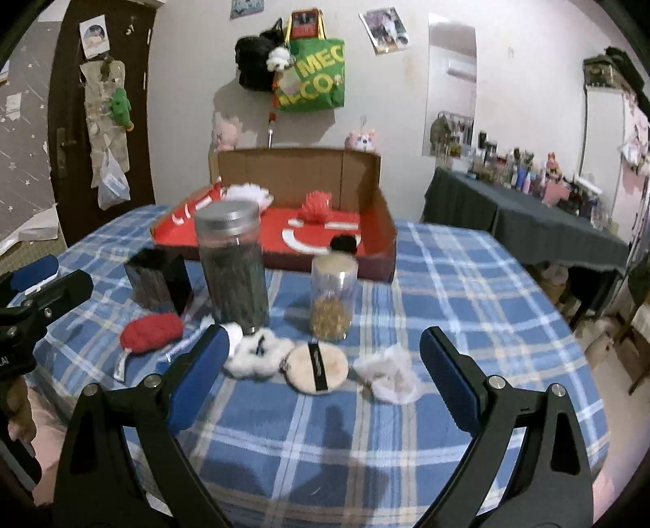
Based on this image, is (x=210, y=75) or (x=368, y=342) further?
(x=210, y=75)

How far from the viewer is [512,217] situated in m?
0.635

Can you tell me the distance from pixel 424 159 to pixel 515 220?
2.345 feet

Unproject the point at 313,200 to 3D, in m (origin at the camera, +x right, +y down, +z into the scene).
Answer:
(-0.018, -0.110, 0.467)

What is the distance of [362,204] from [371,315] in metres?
0.320

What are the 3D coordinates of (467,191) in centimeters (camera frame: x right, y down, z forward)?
(57.1, -26.9, 84.8)

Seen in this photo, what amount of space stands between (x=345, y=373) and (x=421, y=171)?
1.313 metres

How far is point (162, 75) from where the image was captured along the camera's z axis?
1.044 meters

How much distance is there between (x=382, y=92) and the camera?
3.492 feet

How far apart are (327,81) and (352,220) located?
813mm

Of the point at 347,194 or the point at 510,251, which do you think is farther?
the point at 510,251

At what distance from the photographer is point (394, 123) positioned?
114.0 cm

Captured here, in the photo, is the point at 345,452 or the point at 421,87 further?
the point at 421,87

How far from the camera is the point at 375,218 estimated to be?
444 millimetres

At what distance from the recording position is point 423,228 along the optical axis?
50.1 centimetres

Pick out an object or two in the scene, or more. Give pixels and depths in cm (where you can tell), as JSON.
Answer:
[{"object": "round beige puff", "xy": [317, 367], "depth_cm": 19.6}, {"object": "cluttered dark side table", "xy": [527, 219], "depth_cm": 62.8}, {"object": "metal lid", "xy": [227, 218], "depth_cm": 17.3}, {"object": "black box", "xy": [159, 280], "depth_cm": 22.1}, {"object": "small clear jar", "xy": [333, 300]}]

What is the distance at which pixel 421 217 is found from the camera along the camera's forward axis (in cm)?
138.0

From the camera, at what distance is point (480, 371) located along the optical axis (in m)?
0.068
